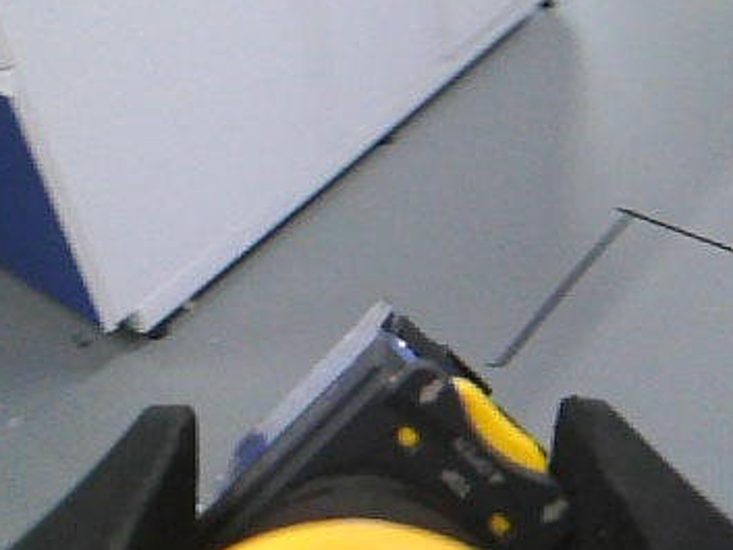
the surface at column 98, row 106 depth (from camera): 53.5in.
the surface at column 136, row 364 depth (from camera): 63.1in.
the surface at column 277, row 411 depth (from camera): 5.2in.
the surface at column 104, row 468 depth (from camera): 4.2in.
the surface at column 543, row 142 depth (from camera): 75.7in.
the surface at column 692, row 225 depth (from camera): 67.2in.
